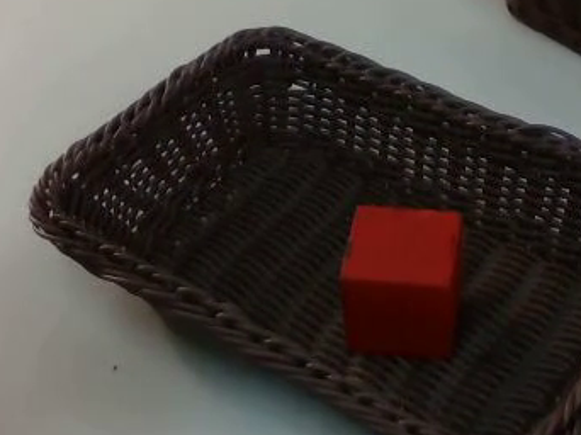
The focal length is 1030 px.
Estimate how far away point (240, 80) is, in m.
0.579
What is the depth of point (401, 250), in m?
0.463
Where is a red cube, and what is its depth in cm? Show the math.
Pixel: (401, 262)
Endpoints: (395, 356), (405, 209)
Apparent size = √((405 − 395)² + (356 − 209)²) = 147 px
True size ≈ 6.9 cm
Depth = focal length × true size ÷ apparent size = 1030 × 6.9 ÷ 147 = 48.3 cm
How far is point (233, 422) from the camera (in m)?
0.479
